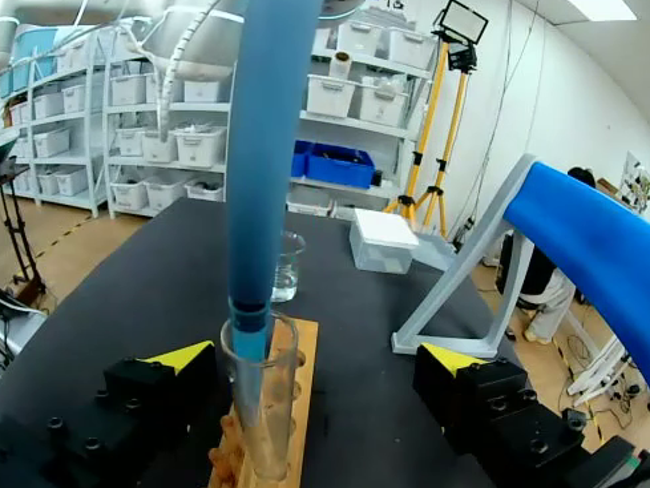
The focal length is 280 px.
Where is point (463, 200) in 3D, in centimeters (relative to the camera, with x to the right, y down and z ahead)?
(126.0, -40.3, 232.0)

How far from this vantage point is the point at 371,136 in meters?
2.14

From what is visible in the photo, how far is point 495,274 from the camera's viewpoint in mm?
2252

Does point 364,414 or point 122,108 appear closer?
point 364,414

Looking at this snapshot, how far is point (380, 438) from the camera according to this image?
0.22 m

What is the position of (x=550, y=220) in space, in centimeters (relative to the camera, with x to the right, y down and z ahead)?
(18.3, -2.0, 17.2)

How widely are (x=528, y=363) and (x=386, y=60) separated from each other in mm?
2050

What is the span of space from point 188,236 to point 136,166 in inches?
86.37

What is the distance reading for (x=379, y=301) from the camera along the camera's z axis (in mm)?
420

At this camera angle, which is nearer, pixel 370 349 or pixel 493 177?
pixel 370 349

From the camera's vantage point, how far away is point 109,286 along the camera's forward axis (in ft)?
1.07

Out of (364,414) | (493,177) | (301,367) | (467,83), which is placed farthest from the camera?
(493,177)

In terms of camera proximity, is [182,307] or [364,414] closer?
[364,414]

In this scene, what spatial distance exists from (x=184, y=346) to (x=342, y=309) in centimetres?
22.0

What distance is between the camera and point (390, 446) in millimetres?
216

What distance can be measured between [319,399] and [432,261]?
33.6 centimetres

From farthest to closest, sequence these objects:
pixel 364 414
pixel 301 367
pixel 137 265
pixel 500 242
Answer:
pixel 500 242
pixel 137 265
pixel 364 414
pixel 301 367

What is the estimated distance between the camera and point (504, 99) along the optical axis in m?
1.87

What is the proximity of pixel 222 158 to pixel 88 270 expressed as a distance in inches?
48.25

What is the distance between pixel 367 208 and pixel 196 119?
1.61 metres

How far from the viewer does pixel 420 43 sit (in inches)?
51.76

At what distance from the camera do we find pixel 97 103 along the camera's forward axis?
1.64m

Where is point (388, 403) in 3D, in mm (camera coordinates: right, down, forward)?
(70, 171, 262)
